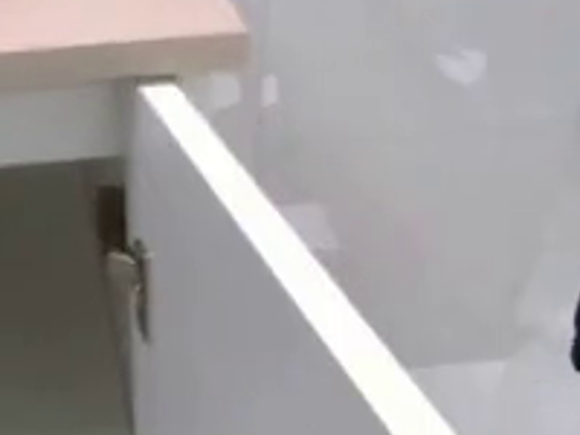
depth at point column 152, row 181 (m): 0.436
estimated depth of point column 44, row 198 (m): 0.933
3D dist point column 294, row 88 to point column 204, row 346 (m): 0.781
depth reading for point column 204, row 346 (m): 0.404
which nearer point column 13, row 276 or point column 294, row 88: point column 13, row 276
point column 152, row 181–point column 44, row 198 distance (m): 0.530
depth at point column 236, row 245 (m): 0.342
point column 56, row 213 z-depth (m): 0.917
